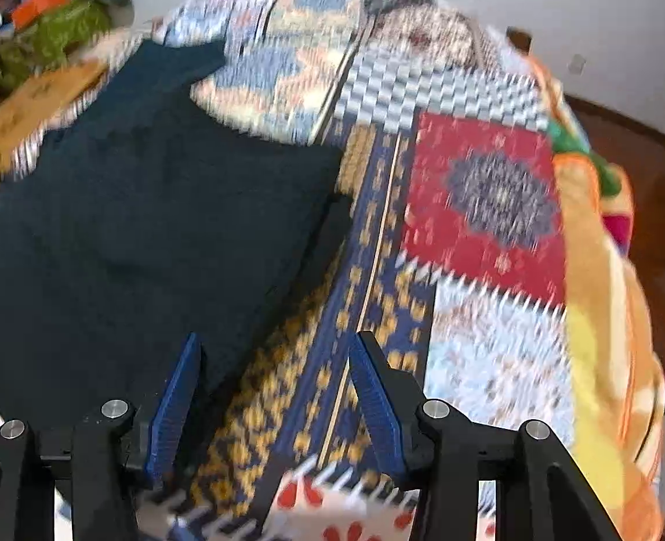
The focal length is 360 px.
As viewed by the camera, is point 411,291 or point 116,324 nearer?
point 116,324

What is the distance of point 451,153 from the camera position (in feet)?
1.10

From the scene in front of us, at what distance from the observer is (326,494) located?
138 millimetres

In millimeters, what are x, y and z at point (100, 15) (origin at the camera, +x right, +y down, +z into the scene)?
(-1036, -1206, 1094)

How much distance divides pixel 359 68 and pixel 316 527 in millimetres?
430

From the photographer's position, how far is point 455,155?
0.33m

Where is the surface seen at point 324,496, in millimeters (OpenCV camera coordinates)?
(1, 100, 138)

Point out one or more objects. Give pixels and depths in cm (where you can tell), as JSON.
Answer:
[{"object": "orange blanket", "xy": [614, 333]}, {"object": "pants", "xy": [144, 246], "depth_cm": 16.6}, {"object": "bare quilt", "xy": [486, 205], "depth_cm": 30.4}]

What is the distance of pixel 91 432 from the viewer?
6.0 centimetres

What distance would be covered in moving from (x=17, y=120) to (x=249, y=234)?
781 millimetres

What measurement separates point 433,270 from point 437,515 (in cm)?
21.9

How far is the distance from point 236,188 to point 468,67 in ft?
1.26

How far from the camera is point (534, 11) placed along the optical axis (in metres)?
1.06

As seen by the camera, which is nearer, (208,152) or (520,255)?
(208,152)

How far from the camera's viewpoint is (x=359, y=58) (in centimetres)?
38.1

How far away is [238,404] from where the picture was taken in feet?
0.49

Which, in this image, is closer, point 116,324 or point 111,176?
point 116,324

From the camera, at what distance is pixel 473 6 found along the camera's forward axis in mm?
1122
